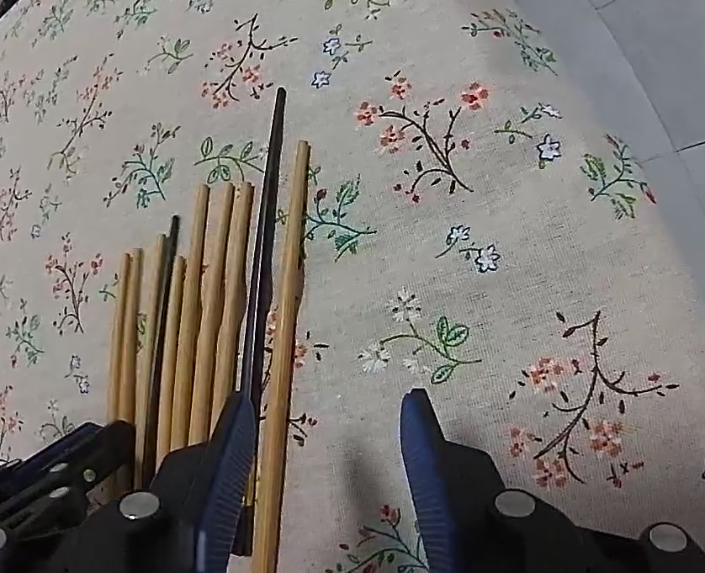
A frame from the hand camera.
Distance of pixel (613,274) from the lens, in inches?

Approximately 6.0 in.

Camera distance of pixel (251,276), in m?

0.207 m, roughly.

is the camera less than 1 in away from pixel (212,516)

No.

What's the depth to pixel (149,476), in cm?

I'd estimate 20.9 cm.

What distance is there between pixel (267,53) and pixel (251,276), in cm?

Around 11.2 cm, point to point.

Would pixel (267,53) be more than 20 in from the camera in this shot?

No.

